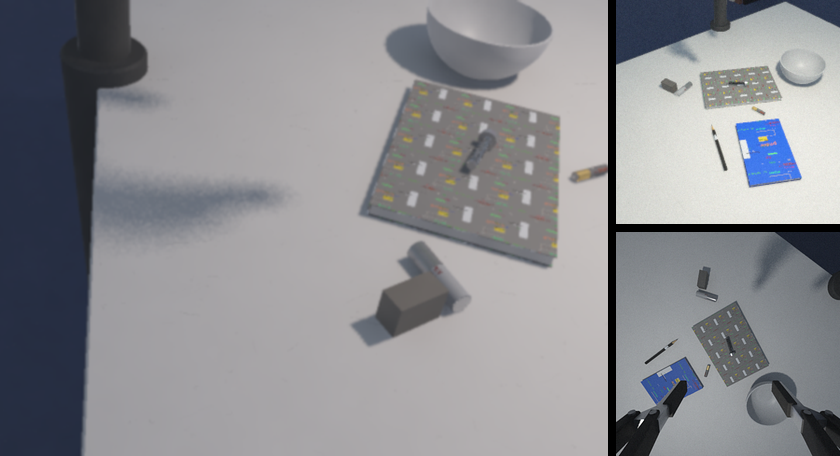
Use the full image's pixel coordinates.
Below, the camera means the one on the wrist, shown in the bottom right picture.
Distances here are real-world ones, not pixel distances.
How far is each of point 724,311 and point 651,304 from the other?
24.3 centimetres

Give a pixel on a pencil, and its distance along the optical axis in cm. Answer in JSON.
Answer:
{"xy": [660, 352], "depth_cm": 44.1}

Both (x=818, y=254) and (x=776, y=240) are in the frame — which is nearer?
(x=776, y=240)

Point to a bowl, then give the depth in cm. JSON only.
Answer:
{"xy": [764, 405], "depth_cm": 47.1}

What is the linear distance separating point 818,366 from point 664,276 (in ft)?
1.970

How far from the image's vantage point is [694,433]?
50.5cm

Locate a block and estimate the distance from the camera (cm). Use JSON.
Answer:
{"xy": [703, 279], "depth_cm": 37.9}

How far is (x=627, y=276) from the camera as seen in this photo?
410 mm

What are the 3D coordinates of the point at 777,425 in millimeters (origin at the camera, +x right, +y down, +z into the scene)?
(192, 314, 493)

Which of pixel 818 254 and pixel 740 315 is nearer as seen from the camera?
pixel 740 315

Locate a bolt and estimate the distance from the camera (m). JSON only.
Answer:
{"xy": [730, 348], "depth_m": 0.418}

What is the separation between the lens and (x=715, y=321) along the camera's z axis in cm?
41.7

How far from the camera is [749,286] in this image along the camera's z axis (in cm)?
40.9

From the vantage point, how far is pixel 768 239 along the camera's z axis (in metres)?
0.385

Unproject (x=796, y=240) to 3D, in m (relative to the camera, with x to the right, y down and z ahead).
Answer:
(0.603, -0.904, 1.117)

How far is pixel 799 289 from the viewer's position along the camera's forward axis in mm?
408

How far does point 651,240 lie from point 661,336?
0.976 feet

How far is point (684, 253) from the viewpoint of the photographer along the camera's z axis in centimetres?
39.6

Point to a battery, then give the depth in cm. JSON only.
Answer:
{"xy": [706, 371], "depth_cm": 44.9}

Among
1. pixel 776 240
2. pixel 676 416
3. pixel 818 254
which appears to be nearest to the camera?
pixel 776 240

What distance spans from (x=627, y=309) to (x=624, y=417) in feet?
1.521

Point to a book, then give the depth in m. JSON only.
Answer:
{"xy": [739, 341], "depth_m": 0.427}

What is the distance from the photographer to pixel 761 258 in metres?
0.395
